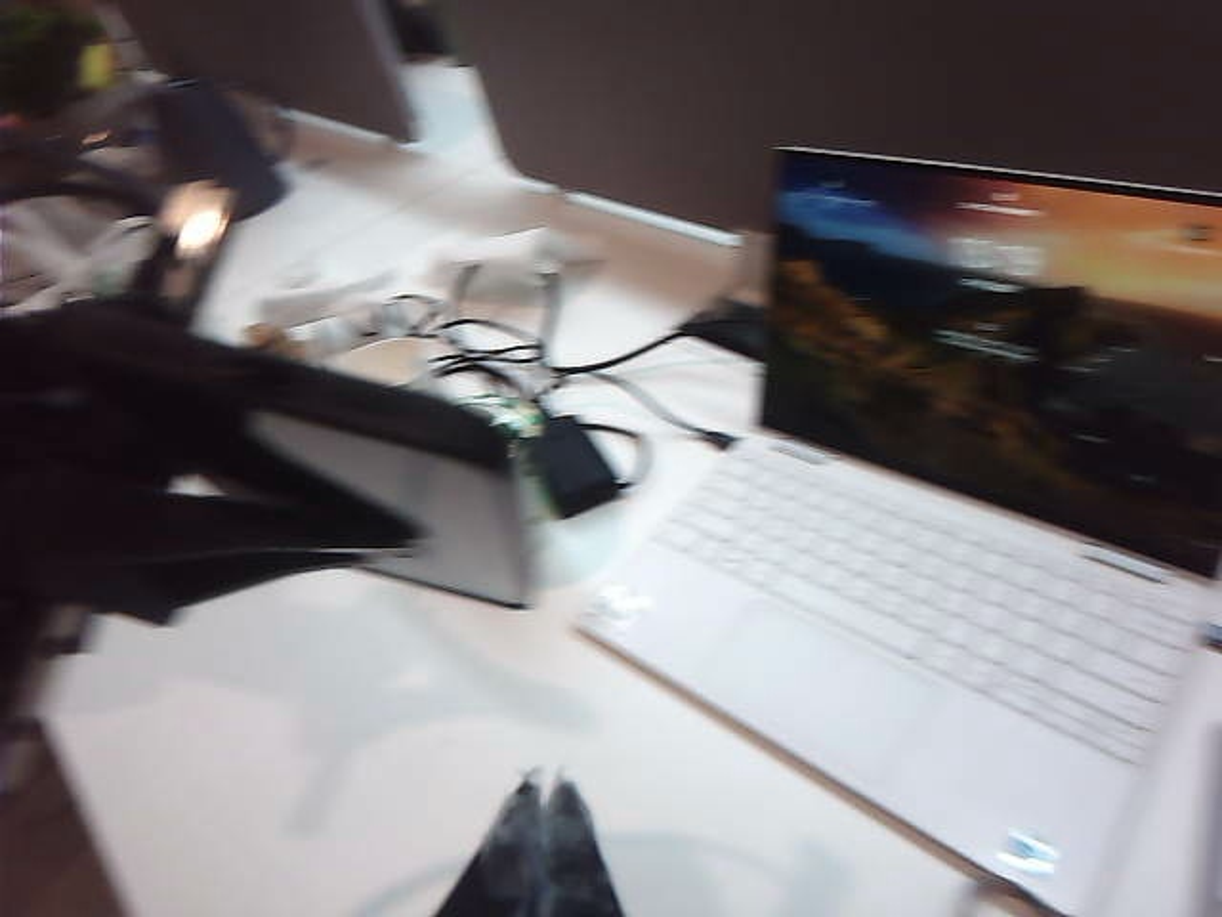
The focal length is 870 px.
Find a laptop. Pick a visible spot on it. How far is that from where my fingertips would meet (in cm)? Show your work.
Where the fingertips would meet: pixel (541, 794), depth ≈ 9.6 cm
Laptop: pixel (940, 581), depth ≈ 50.6 cm
Ahead = object depth - fingertip depth = 50.6 - 9.6 = 41.0 cm
Right of the fingertips ≈ 19.4 cm
Down from the fingertips ≈ 3.6 cm
Straight-line distance = √(ahead² + right² + down²) = √(41.0² + 19.4² + 3.6²) = 45.5 cm
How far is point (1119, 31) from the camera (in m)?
0.501
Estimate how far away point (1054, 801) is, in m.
0.400
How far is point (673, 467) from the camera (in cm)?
63.8
